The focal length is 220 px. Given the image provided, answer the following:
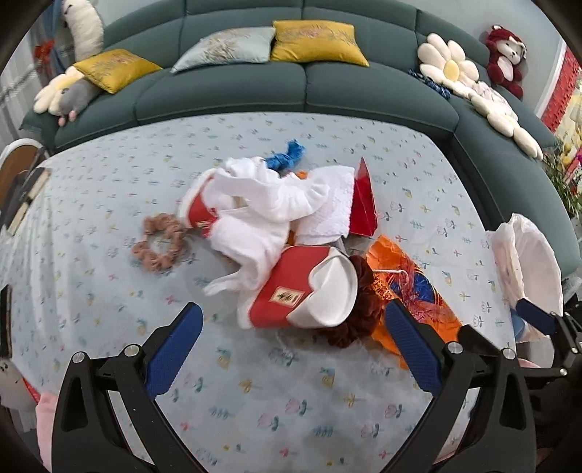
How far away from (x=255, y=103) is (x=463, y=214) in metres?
0.730

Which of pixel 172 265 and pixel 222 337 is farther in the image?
pixel 172 265

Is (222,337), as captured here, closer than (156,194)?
Yes

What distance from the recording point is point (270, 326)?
169 mm

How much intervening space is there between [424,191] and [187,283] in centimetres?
35.7

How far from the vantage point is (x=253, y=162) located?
209 mm

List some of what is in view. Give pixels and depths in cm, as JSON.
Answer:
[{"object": "scrunchie", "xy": [358, 309], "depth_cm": 18.4}, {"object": "paper cup", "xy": [305, 295], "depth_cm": 14.3}]

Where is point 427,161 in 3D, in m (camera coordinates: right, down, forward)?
(0.259, -0.145, 0.355)

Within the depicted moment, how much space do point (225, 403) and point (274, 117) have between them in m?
0.454

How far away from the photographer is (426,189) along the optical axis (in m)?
0.311

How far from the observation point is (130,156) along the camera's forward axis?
33.1cm

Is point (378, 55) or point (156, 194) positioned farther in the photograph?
point (378, 55)

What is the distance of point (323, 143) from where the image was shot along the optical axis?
1.161ft

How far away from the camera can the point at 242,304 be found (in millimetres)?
181

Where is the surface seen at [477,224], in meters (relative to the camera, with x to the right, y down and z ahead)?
(0.312, -0.021, 0.282)

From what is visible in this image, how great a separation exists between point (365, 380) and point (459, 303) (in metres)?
0.154

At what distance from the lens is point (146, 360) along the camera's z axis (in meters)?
0.062

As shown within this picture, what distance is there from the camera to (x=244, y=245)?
0.170 m
